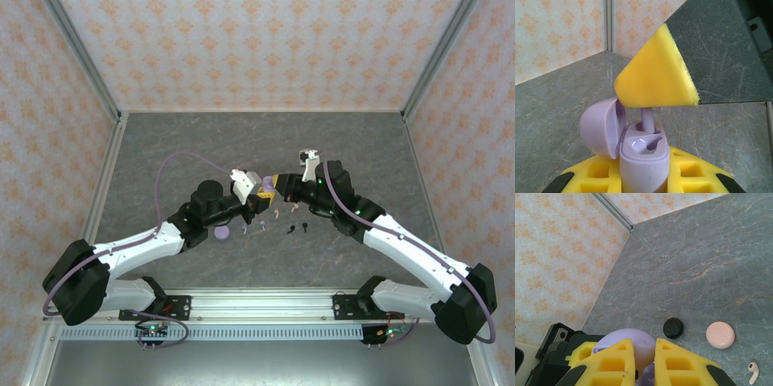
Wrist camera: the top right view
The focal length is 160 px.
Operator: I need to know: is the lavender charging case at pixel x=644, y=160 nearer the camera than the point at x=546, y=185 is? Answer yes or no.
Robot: Yes.
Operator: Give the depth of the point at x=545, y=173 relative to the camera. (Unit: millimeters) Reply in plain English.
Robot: Looking through the camera, the point at x=545, y=173 is about 288 millimeters away.
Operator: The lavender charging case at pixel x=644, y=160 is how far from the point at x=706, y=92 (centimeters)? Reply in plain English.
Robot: The direct distance between the point at x=706, y=92 and the lavender charging case at pixel x=644, y=160 works out to 3.5 centimeters.
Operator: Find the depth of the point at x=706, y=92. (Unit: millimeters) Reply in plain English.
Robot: From the viewpoint of this photo, the point at x=706, y=92 is 62 millimeters away.
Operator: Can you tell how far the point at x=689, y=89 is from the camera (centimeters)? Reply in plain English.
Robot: The point at x=689, y=89 has a depth from the camera of 6.2 centimeters.
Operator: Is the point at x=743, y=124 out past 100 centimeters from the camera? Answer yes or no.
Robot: No.
